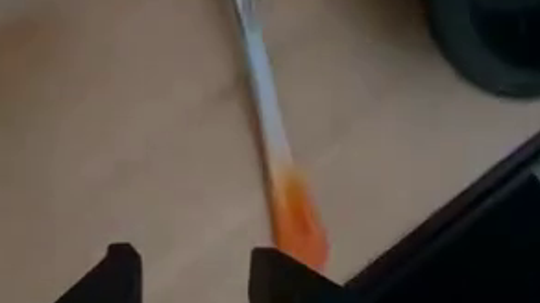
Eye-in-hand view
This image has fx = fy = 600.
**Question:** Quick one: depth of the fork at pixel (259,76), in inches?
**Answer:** Estimated at 6.8in.

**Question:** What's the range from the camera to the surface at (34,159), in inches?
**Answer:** Depth: 5.8in.

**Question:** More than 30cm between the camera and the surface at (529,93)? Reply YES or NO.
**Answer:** NO

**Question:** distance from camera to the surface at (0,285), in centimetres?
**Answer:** Around 15.7cm.

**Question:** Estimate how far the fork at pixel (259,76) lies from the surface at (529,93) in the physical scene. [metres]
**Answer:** Close to 0.092m.

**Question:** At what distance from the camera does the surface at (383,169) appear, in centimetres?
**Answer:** Its depth is about 23.3cm.

